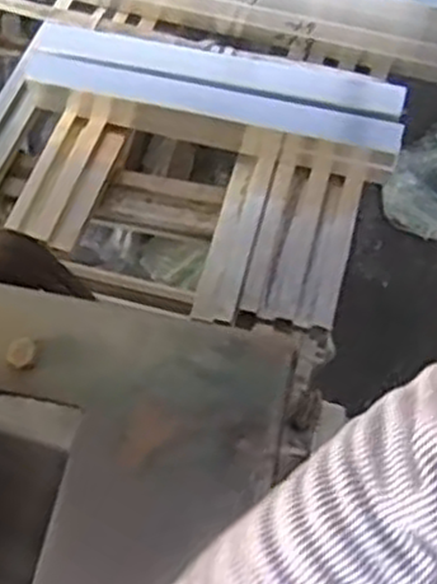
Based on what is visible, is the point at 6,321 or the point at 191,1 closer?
the point at 6,321

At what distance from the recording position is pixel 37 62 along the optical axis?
3.221 ft

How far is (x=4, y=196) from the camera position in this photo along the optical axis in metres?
1.033

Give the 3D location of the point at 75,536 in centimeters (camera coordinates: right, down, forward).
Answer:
(-10.7, 18.2, 63.6)

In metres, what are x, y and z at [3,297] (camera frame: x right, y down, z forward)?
(-0.180, 0.004, 0.706)

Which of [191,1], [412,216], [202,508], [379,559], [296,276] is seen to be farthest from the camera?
[412,216]

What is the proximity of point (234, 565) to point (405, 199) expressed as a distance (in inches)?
50.31

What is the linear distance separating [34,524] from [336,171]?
1.709 feet

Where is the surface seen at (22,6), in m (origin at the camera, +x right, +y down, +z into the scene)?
(-0.252, -0.365, 1.080)

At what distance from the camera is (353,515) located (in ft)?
1.224

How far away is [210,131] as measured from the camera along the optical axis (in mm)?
970

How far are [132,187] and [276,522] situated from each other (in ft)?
2.203

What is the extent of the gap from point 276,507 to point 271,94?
2.087ft

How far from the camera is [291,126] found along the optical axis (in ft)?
3.081

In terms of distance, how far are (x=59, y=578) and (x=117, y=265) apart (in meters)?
0.933

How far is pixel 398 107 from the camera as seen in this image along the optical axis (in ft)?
3.084

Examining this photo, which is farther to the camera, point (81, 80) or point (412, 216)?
point (412, 216)

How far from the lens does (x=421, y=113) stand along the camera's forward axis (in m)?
1.681

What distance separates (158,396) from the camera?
68.0 centimetres

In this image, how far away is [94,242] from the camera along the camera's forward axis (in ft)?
4.984

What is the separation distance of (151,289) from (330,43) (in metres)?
0.410

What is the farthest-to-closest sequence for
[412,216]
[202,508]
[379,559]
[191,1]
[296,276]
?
[412,216] → [191,1] → [296,276] → [202,508] → [379,559]
